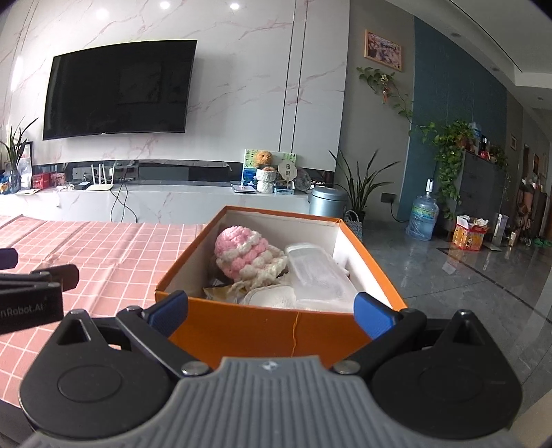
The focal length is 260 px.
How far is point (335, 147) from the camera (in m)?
1.973
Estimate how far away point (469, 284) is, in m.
1.344
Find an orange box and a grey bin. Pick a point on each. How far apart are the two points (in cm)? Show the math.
Orange box: at (266, 327), depth ≈ 18.4 cm
Grey bin: at (328, 203), depth ≈ 159.5 cm
Gap across the image ≈ 43.6 cm
Depth gap = 159.5 − 18.4 = 141.1 cm
Straight-line distance = √(gap across the image² + depth gap²) = √(43.6² + 141.1²) = 147.7 cm
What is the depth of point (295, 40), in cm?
160.2
